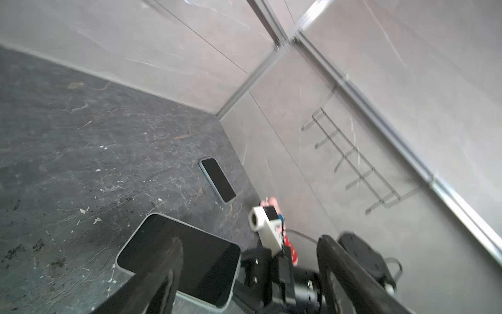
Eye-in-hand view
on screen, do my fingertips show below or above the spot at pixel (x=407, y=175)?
below
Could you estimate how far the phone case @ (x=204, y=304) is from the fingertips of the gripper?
about 0.169 meters
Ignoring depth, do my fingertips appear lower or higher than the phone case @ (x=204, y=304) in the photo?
higher
